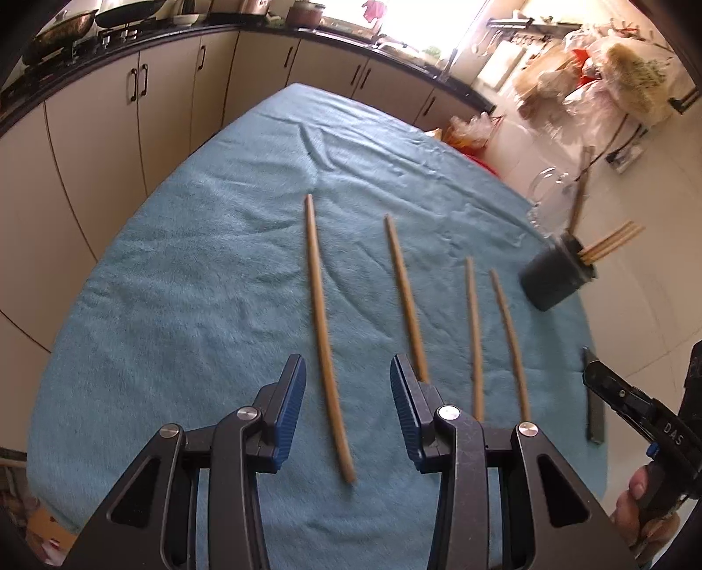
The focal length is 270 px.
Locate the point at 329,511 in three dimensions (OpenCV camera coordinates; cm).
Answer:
(-1.1, 12.7, 11.7)

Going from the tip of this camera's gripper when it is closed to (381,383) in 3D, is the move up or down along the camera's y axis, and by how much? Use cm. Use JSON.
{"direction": "down", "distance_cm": 2.8}

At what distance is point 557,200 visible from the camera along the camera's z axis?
1.437 ft

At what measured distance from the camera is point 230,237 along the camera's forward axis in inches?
7.57

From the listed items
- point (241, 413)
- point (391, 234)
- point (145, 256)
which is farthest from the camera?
point (391, 234)

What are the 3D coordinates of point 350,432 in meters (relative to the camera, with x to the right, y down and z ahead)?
(0.001, 0.088, 0.151)

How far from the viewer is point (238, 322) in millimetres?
162

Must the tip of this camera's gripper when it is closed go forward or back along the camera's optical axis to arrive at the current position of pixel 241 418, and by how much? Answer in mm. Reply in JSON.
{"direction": "back", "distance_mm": 58}

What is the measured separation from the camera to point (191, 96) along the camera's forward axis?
2.783ft

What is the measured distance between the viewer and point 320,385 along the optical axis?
162mm

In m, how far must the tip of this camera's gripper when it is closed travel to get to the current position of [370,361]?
0.057

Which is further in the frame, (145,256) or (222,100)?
(222,100)

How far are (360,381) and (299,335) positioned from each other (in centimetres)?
5.1

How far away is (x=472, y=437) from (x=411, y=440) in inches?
0.80

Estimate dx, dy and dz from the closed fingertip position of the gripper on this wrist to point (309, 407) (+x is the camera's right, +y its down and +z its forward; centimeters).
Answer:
(-2.3, 3.5, 2.1)

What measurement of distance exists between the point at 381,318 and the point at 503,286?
0.198 m

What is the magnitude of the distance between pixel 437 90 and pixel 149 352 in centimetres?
155.0

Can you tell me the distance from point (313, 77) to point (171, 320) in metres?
1.486

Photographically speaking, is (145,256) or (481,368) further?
(481,368)

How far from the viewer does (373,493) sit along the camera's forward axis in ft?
0.431

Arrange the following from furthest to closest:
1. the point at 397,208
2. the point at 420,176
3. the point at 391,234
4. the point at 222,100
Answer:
the point at 222,100, the point at 420,176, the point at 397,208, the point at 391,234

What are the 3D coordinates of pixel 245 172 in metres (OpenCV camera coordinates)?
(-0.103, -0.118, 0.236)

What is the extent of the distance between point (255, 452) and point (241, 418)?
0.040 ft

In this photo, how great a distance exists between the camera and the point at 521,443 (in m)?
0.058

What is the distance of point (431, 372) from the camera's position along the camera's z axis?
0.198 meters

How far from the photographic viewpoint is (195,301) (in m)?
0.157

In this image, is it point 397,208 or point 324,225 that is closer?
point 324,225
